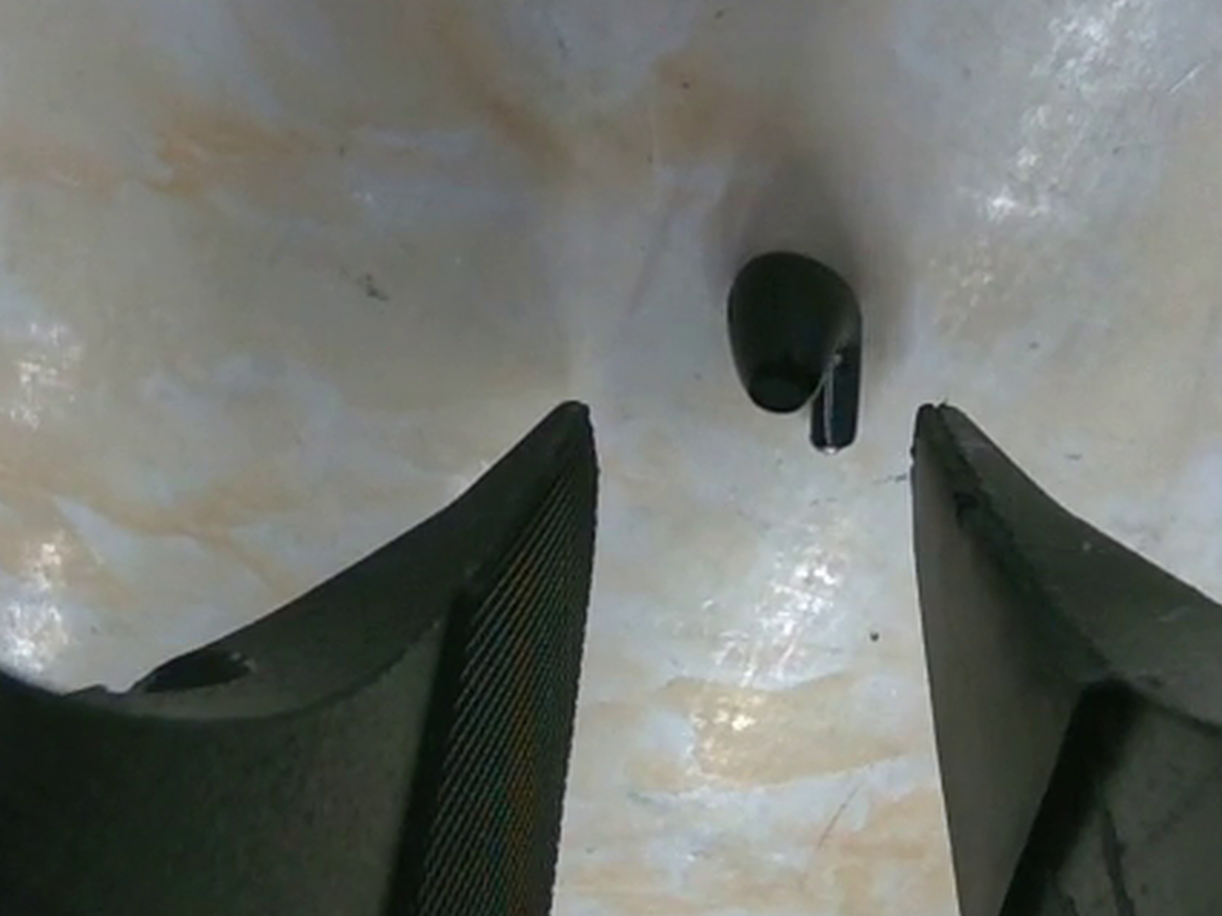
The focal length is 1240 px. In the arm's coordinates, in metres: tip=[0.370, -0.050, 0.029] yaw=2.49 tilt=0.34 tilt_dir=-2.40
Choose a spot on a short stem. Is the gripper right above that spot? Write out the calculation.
Short stem: at (791, 330)
Going straight down, the gripper lands at: (749, 378)
Offset right in the picture ≈ 0.003 m
Offset up in the picture ≈ 0.015 m
Picture right, in the arm's axes = (cos(yaw), sin(yaw)) = (cos(2.49), sin(2.49)) = (-0.795, 0.606)
Picture up, in the arm's axes = (-sin(yaw), cos(yaw)) = (-0.606, -0.795)
Move = offset right × picture right + offset up × picture up = 0.003 × (-0.795, 0.606) + 0.015 × (-0.606, -0.795) = (-0.011, -0.010) m
New position = tip + move = (0.370, -0.050) + (-0.011, -0.010) = (0.359, -0.060) m
Distance to move = √((-0.011)² + (-0.010)²) = 0.015 m
Lined up (within 0.02 m)? 0.015 < 0.02, so yes
